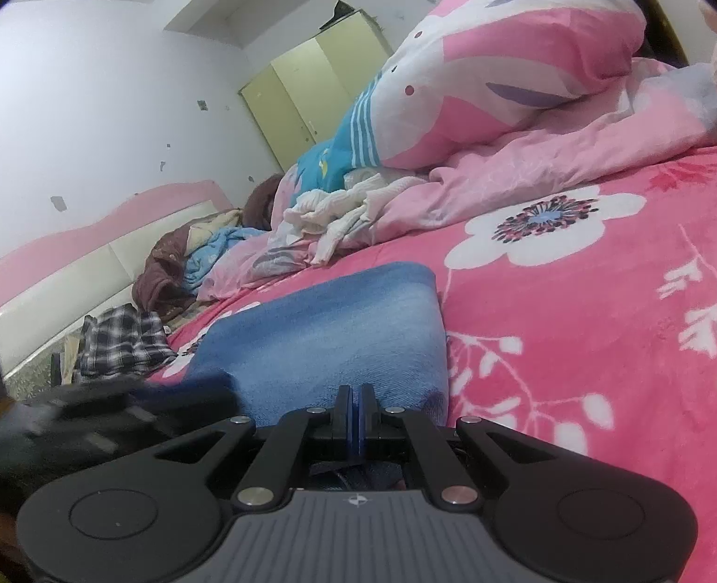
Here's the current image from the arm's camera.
How far is pixel (409, 314) from where the picture was taken? Write numbers in words.
Answer: nine inches
Would the pink flowered bedspread at (571, 366) be more than 7 inches from the camera in this shot? Answer yes or no.
Answer: no
Does the plaid garment at (117, 338) or the folded blue cloth at (337, 328) sit farther from the camera?
Answer: the plaid garment
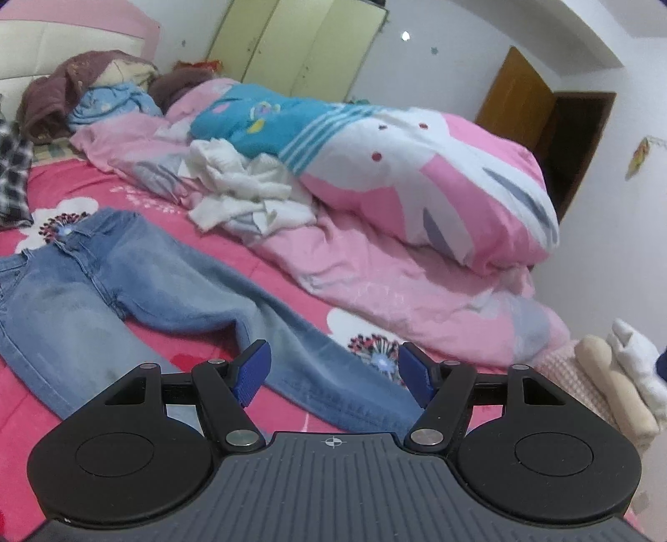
How far is pixel (459, 282) from where the picture was taken? Write numbers in words.
Answer: twenty-seven inches
Would the pink flowered bedsheet at (100, 188) be more than 40 inches from the camera in this shot? Answer yes or no.
Answer: no
Does pixel (540, 332) or pixel (460, 375) sit farther from the camera?
Answer: pixel (540, 332)
